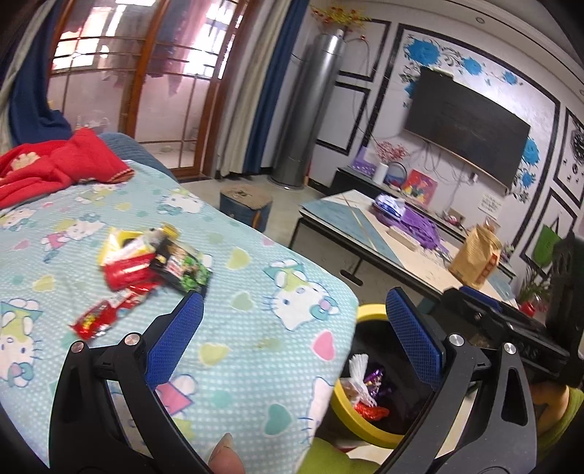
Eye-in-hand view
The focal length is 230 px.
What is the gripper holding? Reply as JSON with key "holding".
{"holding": null}
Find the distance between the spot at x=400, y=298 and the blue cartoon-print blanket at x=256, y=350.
0.15 m.
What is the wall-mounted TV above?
A long shelf or counter
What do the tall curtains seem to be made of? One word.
Fabric
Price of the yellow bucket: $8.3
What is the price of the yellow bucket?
$8.3
